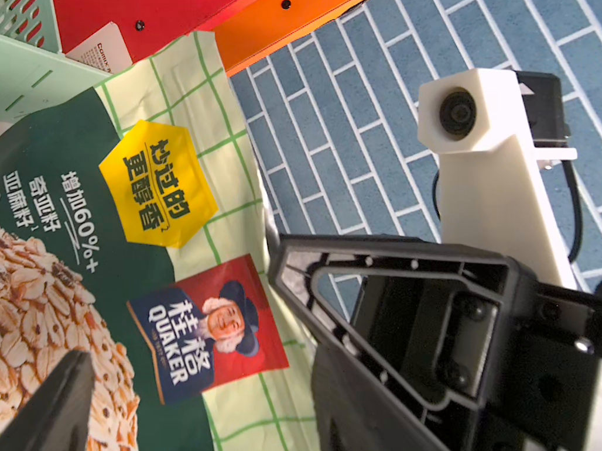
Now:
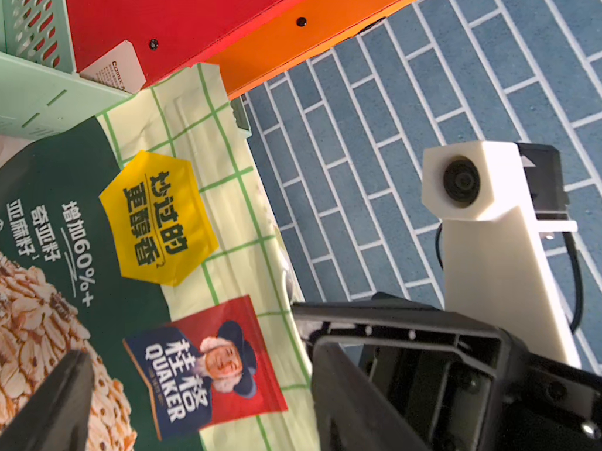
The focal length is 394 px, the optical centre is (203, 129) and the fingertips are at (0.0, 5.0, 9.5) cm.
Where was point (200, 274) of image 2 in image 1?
[203, 236]
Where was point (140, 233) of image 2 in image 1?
[143, 200]
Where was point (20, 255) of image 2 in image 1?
[19, 226]
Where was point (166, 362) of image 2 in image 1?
[168, 324]
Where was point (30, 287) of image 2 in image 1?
[30, 258]
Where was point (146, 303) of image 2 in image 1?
[151, 265]
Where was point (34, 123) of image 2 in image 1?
[19, 106]
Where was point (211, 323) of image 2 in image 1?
[214, 283]
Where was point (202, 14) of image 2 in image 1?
out of view
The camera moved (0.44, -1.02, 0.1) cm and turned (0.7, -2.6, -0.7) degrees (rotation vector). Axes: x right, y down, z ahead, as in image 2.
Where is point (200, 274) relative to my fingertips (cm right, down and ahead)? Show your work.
Same point in image 1: (203, 236)
Lens distortion: small, but non-square pixels can throw off triangulation
Depth by eye ≈ 12.5 cm
Right of the camera ≈ -0.1 cm
Down from the camera ≈ 4.3 cm
Offset = (right, down, depth) − fingertips = (-0.1, 4.3, 12.5) − (0.0, 5.0, 9.5) = (-0.1, -0.7, 3.0) cm
Between the fingers? no
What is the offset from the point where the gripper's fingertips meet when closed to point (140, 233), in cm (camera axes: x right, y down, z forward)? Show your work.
Same point in image 1: (143, 200)
Lens distortion: small
Without the rotation = (143, 200) rotated by (-0.7, 2.6, 0.7) degrees = (160, 204)
Parallax in y = 204 − 233 = -29 px
Pixels from centre = 204 − 129 = 75 px
Depth = (focal length × move down − pixels from centre × move ahead) ÷ parallax = (394 × (-1.02) − 75 × 0.1) ÷ (-29) = (-401.88 − 7.5) ÷ (-29) = -409.38 ÷ (-29) = 14.1 cm
Right of the camera ≈ -2.2 cm
Down from the camera ≈ 3.5 cm
Offset = (right, down, depth) − fingertips = (-2.2, 3.5, 14.1) − (0.0, 5.0, 9.5) = (-2.2, -1.5, 4.6) cm
Between the fingers? no
